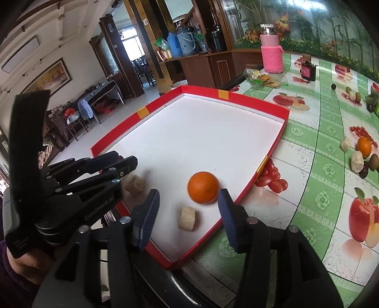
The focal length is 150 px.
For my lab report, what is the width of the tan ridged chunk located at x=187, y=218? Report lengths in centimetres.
1.6 cm.
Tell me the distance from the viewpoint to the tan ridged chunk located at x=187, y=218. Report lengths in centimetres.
12.7 cm.
